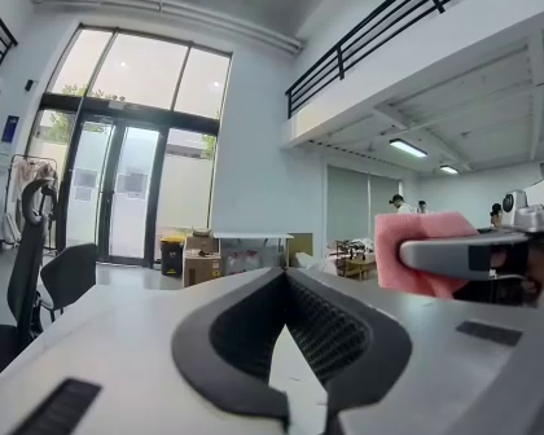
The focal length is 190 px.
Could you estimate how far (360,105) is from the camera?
1937 mm

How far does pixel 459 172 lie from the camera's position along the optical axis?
4.232 m

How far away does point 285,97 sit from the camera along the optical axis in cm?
367.6

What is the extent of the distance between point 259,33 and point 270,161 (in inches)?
112.28

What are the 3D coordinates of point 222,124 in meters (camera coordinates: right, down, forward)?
(-0.927, -1.641, 3.218)

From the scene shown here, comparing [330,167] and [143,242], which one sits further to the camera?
[330,167]

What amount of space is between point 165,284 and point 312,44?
16.721 feet

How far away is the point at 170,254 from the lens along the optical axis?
114.92 inches

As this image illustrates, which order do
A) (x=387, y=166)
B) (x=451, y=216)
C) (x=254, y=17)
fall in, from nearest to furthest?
(x=451, y=216), (x=254, y=17), (x=387, y=166)

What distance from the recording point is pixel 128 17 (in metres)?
2.057

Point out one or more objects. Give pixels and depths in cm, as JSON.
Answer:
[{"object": "cloth", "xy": [391, 236], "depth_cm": 16.0}]

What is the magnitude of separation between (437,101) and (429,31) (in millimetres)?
1168

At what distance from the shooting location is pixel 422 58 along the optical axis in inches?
44.13

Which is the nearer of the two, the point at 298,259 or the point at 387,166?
the point at 298,259

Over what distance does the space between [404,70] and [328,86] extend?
5.131 ft

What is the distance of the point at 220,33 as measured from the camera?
2908mm

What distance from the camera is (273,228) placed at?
12.136 feet

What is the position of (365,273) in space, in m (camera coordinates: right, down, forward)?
(2.065, 1.328, 4.182)
